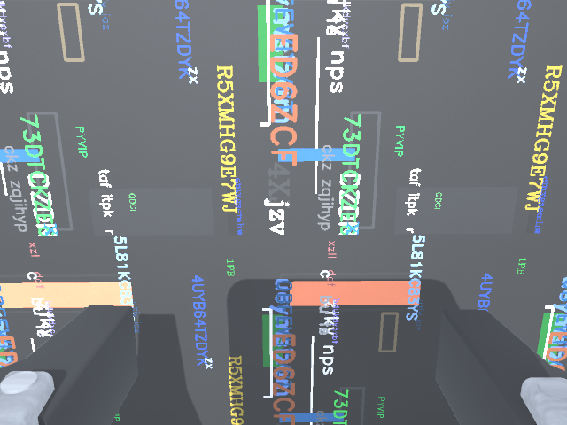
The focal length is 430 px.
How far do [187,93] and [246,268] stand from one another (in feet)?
0.157

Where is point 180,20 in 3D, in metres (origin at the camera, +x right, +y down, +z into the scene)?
(-0.024, -0.045, 0.101)

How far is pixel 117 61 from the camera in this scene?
0.103 m

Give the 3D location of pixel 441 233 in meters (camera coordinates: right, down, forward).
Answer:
(0.042, 0.006, 0.116)

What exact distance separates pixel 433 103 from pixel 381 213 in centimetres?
3.0

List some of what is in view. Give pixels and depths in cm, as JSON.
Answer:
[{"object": "book", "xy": [283, 194], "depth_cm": 11.2}]

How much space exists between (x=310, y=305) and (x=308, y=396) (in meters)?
0.030

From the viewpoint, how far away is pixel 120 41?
0.335 feet

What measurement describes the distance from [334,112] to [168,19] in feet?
0.146

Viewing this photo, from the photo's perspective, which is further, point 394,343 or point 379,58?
point 394,343

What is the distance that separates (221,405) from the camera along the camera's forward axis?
130 millimetres

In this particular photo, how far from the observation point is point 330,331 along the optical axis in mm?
123

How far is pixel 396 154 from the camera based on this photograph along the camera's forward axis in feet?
0.361

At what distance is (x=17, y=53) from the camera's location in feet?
0.336

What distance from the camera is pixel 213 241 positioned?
116 mm

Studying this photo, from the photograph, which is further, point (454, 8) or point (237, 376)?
point (237, 376)

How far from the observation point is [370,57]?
0.104 metres
